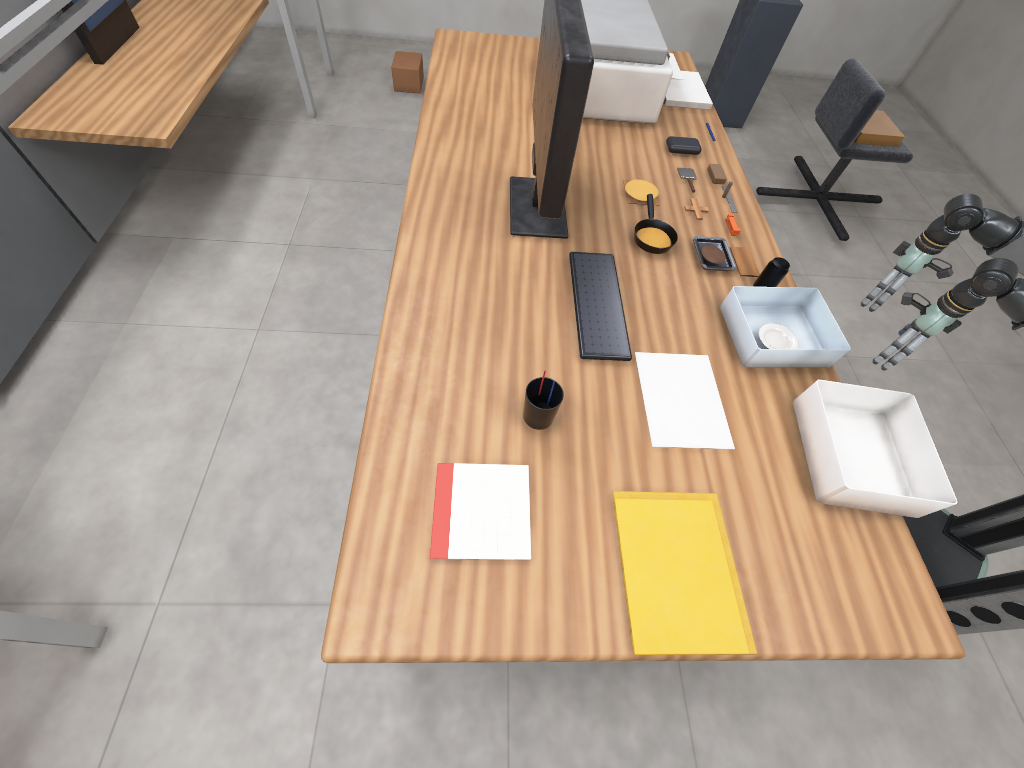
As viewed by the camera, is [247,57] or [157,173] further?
[247,57]

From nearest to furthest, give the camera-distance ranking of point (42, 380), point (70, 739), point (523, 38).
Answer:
point (70, 739) → point (42, 380) → point (523, 38)

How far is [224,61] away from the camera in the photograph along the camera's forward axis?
7.577 ft

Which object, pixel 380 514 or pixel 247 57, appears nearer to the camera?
pixel 380 514

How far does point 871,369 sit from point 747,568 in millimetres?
1991

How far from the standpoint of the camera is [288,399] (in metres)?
2.054

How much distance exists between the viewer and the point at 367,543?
100.9 centimetres

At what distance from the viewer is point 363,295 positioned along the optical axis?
241.1cm

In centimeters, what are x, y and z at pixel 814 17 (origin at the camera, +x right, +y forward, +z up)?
(251.4, 387.6, 304.6)

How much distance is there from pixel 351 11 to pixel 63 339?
3.391 meters

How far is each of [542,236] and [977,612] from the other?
175.2cm

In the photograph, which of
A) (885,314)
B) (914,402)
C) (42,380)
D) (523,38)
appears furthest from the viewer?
(885,314)

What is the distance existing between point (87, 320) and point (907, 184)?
5.180m

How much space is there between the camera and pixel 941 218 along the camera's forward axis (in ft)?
3.513

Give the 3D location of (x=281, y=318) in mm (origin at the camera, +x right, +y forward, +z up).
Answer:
(-1131, 2288, 321)

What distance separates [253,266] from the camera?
245.5 centimetres

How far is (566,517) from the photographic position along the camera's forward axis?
3.533 feet

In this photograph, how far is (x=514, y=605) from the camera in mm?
968

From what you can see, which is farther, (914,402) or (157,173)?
(157,173)

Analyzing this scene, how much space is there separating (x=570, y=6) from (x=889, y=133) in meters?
2.568

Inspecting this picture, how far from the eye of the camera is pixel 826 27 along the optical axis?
3936mm

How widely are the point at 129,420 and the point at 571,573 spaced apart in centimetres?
197.2

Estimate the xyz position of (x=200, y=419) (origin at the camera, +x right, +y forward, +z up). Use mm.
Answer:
(-1315, 1969, -150)
